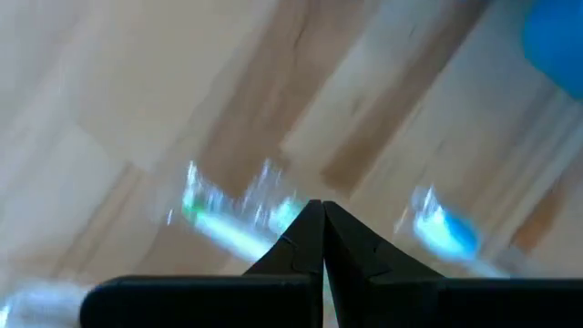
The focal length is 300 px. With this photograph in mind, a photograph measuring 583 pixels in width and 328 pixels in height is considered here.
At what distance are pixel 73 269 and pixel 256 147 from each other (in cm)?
11.0

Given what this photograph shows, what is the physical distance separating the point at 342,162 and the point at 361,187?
0.64 inches

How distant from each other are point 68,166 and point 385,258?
150 mm

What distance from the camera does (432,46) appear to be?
147 millimetres

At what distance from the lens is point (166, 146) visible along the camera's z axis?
0.468ft

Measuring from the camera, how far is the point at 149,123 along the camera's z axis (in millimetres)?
141

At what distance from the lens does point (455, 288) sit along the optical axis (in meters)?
0.03

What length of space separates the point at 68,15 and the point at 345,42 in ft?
0.42

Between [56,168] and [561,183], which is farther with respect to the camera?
[561,183]

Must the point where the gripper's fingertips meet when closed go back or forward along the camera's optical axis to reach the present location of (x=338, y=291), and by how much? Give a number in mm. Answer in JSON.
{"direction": "back", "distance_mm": 31}

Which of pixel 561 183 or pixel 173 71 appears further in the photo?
pixel 561 183

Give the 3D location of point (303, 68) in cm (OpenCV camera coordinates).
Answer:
(0.5, -4.8, 14.3)

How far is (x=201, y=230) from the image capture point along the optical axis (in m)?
0.15

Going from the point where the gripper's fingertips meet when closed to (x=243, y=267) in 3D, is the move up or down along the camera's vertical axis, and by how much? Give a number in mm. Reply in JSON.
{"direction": "down", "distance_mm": 33}

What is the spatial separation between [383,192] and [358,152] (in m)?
0.03

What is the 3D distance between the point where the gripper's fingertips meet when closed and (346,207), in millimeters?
47

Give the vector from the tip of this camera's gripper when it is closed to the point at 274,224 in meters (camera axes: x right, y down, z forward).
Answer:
(-0.020, 0.010, 0.041)

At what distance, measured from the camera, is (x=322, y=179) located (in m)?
0.15

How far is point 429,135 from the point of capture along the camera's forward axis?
0.15 m

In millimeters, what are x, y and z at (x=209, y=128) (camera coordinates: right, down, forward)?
(-41, -18, 143)

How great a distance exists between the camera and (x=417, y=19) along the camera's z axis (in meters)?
0.14

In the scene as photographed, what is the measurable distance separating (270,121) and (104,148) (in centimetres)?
8.1

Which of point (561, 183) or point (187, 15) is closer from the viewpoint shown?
point (187, 15)

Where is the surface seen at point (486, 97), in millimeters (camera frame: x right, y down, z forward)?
(100, -36, 152)

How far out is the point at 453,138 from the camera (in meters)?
0.15
